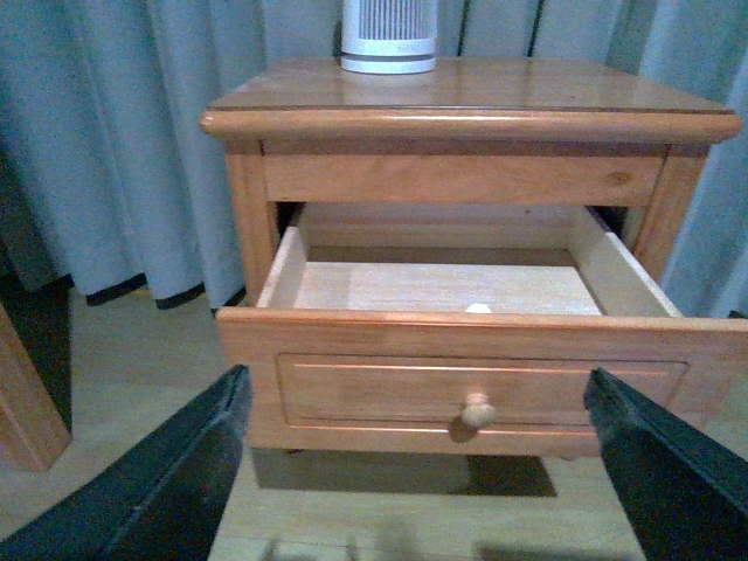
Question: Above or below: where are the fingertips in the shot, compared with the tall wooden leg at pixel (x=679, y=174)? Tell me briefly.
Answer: In the shot, the fingertips are below the tall wooden leg at pixel (x=679, y=174).

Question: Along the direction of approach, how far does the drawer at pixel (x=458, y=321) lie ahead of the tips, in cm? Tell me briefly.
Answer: Roughly 19.2 cm.

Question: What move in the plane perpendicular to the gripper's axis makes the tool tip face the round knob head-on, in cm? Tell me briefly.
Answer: Roughly 7.1 cm to the right and 18.7 cm down.

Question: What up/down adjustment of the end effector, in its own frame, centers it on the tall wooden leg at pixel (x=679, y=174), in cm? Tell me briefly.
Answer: Move the gripper 5.4 cm down.

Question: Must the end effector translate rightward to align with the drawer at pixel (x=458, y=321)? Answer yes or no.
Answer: Yes

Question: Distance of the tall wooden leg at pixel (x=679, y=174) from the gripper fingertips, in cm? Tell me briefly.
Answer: The gap is 44.5 cm.

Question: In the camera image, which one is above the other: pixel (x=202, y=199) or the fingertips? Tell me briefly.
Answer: In the camera image, pixel (x=202, y=199) is above the fingertips.

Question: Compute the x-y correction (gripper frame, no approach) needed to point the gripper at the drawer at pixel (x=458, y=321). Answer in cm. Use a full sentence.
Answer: It's 5.1 cm to the right and 11.4 cm down in the gripper's frame.

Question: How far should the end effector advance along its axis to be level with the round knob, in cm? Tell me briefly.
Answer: Looks like 17.7 cm.

